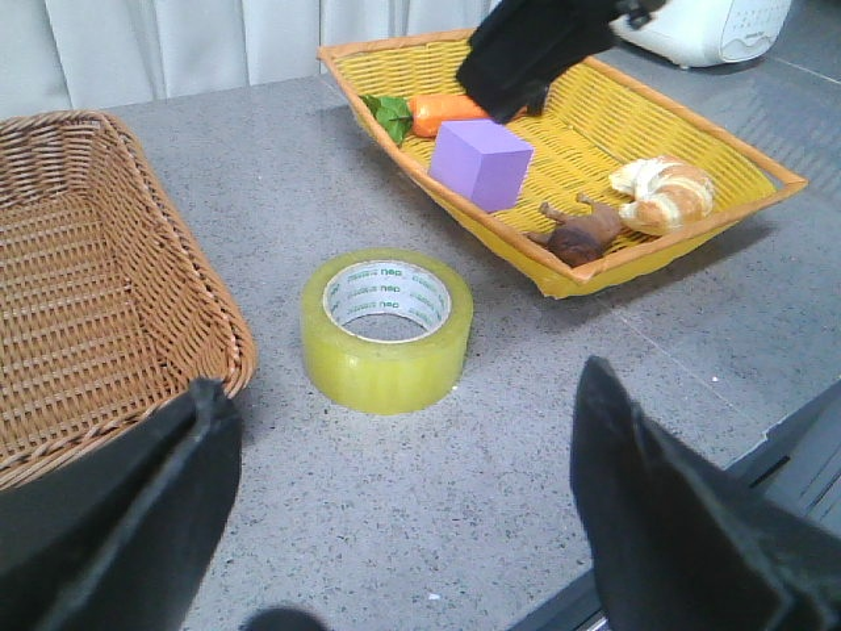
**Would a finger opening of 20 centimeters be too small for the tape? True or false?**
false

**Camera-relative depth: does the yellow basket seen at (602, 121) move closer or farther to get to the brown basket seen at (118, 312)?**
closer

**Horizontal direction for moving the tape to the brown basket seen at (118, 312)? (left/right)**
left

